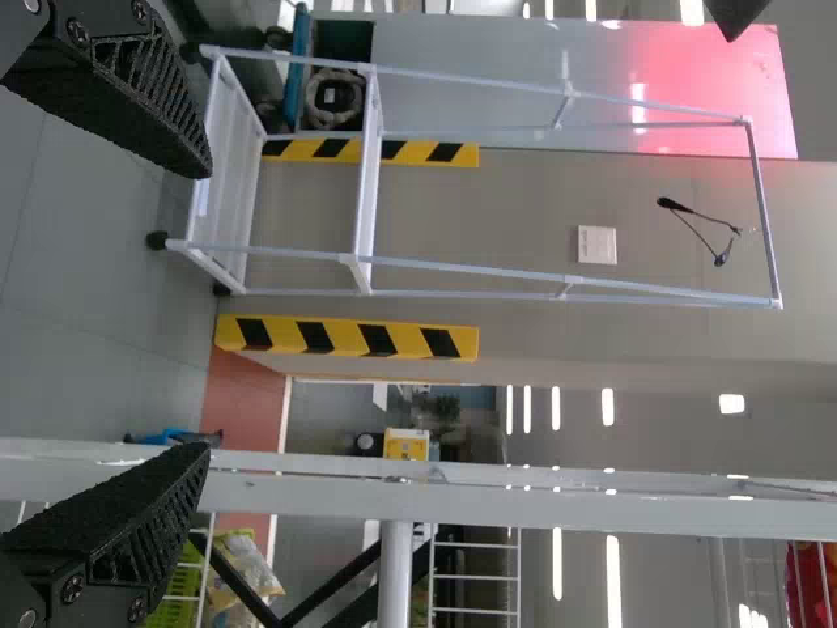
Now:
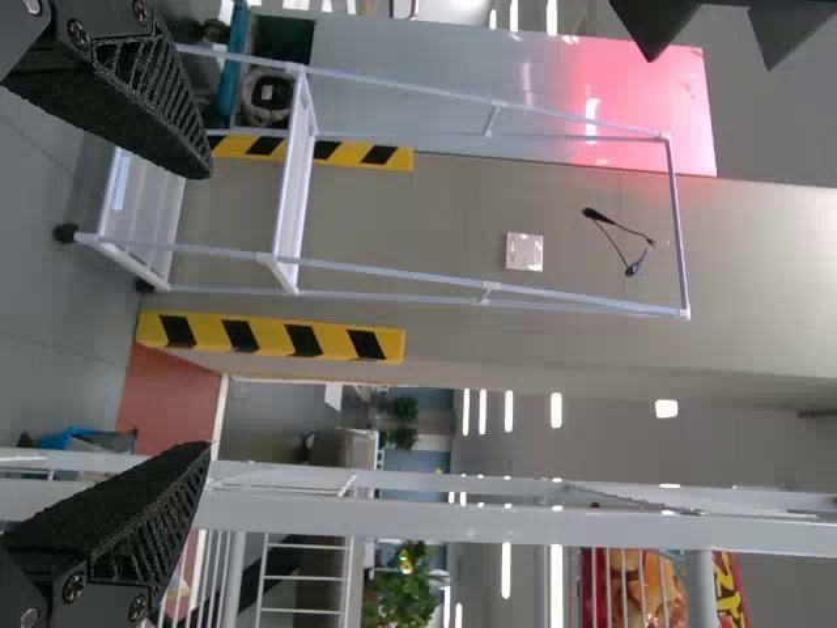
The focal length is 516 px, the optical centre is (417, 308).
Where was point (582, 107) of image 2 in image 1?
[630, 93]
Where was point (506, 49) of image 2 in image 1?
[549, 37]
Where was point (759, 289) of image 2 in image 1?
out of view
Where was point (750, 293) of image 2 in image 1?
out of view
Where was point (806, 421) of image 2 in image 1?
out of view
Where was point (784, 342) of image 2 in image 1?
out of view
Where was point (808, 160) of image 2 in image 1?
out of view
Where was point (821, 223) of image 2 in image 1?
out of view
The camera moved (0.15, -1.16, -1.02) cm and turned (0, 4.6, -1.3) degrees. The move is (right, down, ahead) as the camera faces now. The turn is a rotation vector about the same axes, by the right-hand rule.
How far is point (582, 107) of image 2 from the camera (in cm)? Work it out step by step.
Match in image 1: (630, 93)
Lens distortion: small
With the camera's turn undone = (630, 93) rotated by (0, -4.6, 1.3) degrees = (588, 104)
Shift in x = 588 - 582 = 6 px, too small to triangulate
Estimated depth ≈ 182.3 cm
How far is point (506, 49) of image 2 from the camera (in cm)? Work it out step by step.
Match in image 1: (549, 37)
Lens distortion: small
With the camera's turn undone = (549, 37) rotated by (0, -4.6, 1.3) degrees = (512, 44)
Shift in x = 512 - 506 = 6 px, too small to triangulate
Estimated depth ≈ 186.9 cm
